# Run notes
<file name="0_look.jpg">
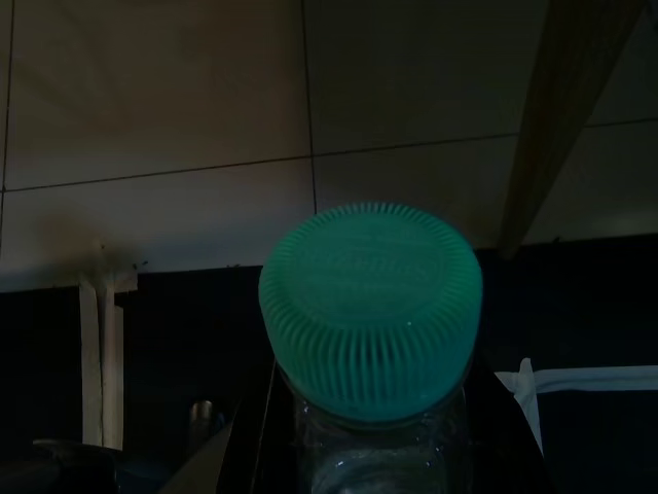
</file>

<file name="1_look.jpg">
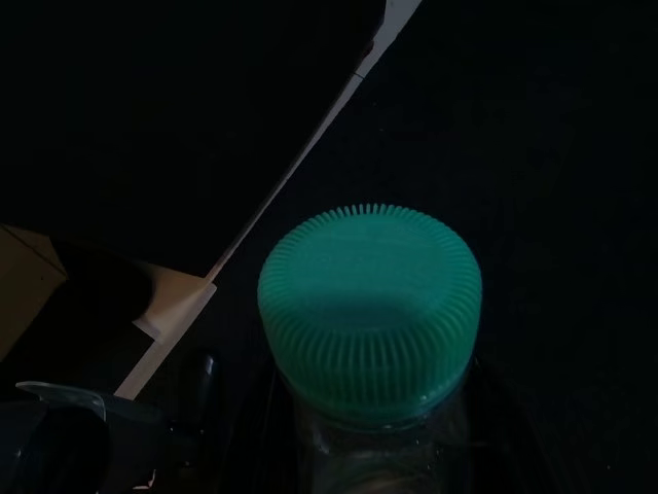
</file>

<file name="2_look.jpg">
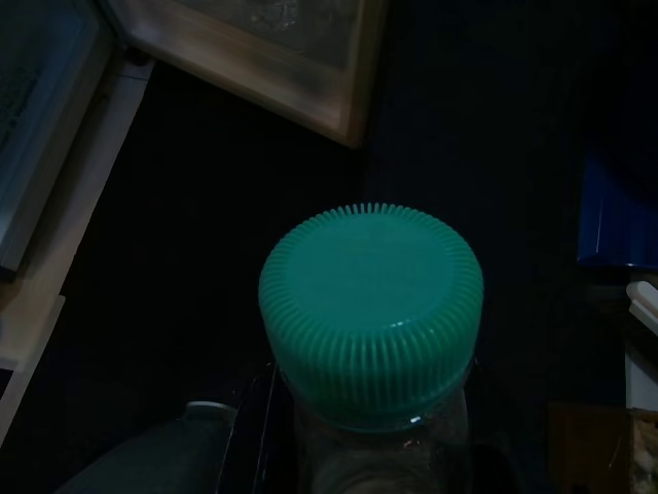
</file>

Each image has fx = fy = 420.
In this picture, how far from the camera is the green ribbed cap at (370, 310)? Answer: 2.4 inches.
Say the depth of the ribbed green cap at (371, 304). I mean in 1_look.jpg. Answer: 2.5 inches.
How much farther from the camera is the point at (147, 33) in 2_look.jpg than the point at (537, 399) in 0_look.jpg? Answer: 6.0 inches.
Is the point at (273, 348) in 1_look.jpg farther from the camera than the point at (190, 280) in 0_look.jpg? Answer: Nope.
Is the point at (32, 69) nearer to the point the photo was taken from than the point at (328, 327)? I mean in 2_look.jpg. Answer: Nope.
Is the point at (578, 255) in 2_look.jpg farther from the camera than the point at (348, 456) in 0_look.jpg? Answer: Yep.
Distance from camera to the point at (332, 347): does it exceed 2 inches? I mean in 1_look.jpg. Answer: Yep.
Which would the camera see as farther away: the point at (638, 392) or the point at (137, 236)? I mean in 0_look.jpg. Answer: The point at (137, 236).
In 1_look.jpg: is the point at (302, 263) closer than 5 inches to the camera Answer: Yep.
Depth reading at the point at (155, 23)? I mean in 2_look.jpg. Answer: 27.3 inches.
